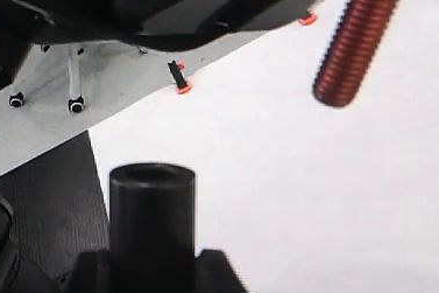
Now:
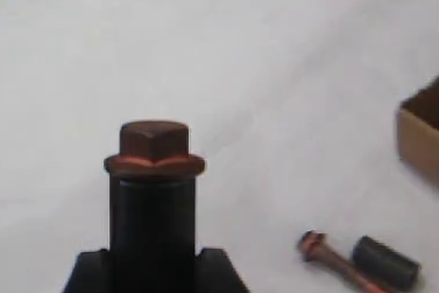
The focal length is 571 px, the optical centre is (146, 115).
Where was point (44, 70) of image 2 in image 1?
[378, 87]
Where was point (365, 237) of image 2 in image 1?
out of view
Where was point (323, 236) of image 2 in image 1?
out of view
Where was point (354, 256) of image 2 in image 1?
out of view
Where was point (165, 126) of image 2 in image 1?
moved
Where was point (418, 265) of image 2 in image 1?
out of view
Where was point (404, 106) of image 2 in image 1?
out of view
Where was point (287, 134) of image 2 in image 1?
out of view
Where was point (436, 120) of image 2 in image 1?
out of view
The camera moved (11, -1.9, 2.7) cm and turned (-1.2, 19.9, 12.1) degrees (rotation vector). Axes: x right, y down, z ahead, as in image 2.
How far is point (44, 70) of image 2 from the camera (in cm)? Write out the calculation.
In image 1: (378, 87)
Lens distortion: small
Without the rotation = (378, 87) rotated by (1.2, -19.9, -12.1) degrees = (158, 53)
Shift in x = 158 - 44 = 114 px
Pixels from centre = 158 - 146 = 12 px
Depth = (focal length * move right - pixels from centre * move ahead) / shift = (571 * 11 - 12 * 2.7) / 114 = (6281 - 32.4) / 114 = 6248.6 / 114 = 54.8 cm
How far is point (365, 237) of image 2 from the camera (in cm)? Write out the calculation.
In image 1: out of view, so can't triangulate
Estimated depth ~ 33.4 cm
